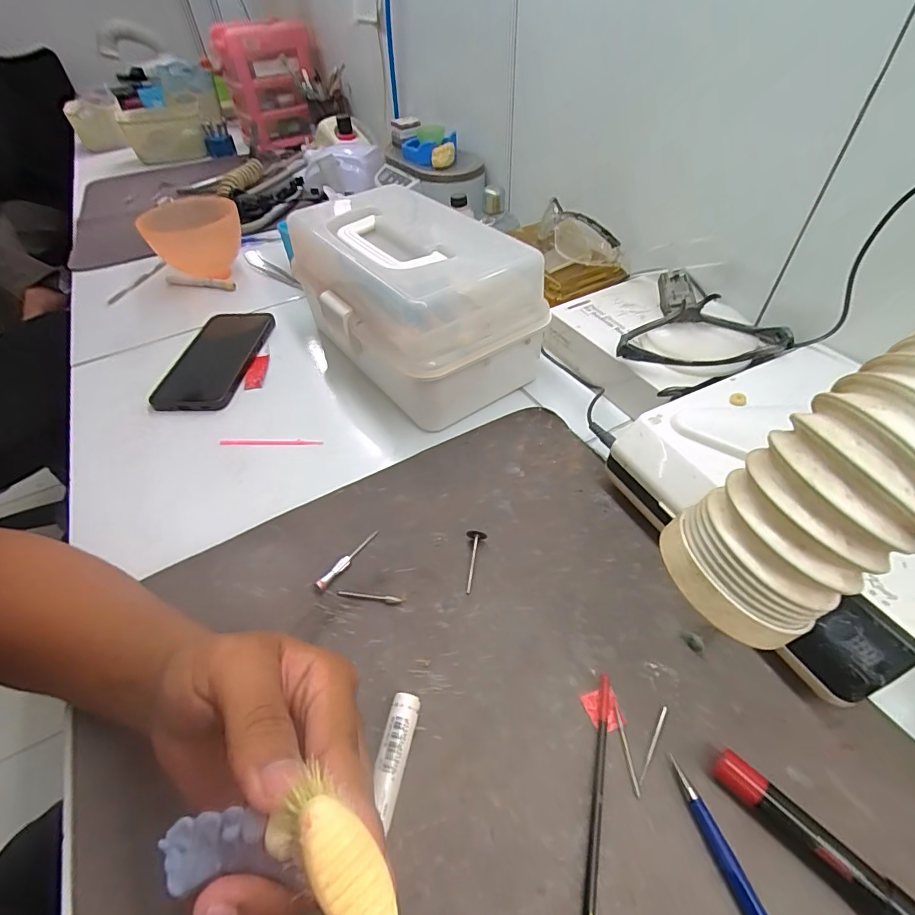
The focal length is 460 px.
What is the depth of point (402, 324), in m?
0.388
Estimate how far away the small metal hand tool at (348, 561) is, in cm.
32.8
